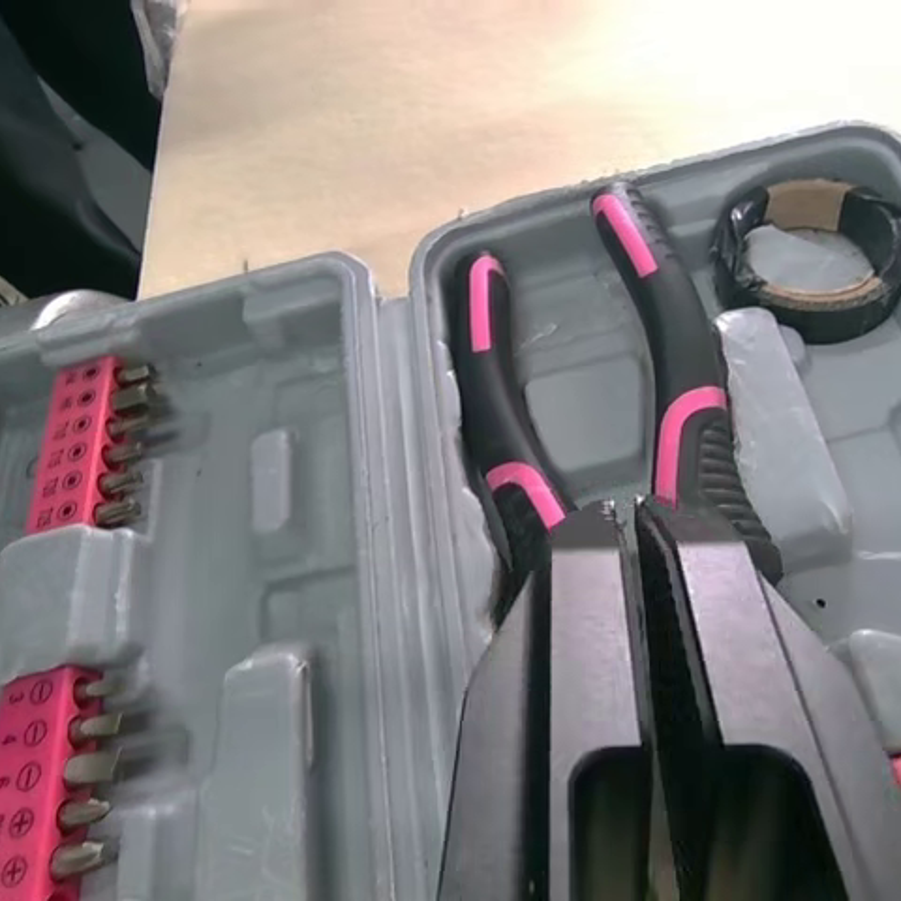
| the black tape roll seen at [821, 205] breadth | 1.7 in |
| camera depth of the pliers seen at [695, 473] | 5.2 in |
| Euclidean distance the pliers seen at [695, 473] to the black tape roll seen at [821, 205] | 3.5 in |
